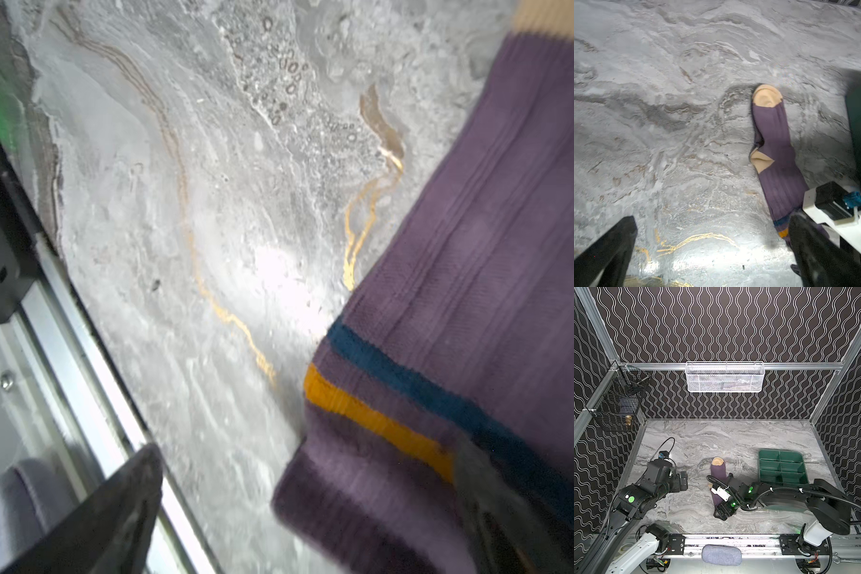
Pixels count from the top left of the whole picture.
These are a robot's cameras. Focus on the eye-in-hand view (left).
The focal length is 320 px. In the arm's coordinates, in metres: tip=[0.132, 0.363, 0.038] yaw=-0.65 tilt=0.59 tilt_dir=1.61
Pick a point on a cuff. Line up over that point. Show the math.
Cuff: at (364, 486)
Spot straight below the gripper: (329, 431)
Error right in the picture: about 0.012 m
Error up in the picture: about -0.016 m
Picture right, in the arm's axes = (cos(yaw), sin(yaw)) = (cos(-0.65), sin(-0.65)) = (0.796, -0.605)
Picture up, in the arm's axes = (-sin(yaw), cos(yaw)) = (0.605, 0.796)
Move = error right * picture right + error up * picture up = 0.012 * (0.796, -0.605) + (-0.016) * (0.605, 0.796) = (0.000, -0.020) m
Goal = tip + move = (0.132, 0.363) + (0.000, -0.020) = (0.132, 0.343) m
Length of the move = sqrt(0.000^2 + (-0.020)^2) = 0.02000 m
Lined up before the move (within 0.02 m)? 0.02000 >= 0.02, so no
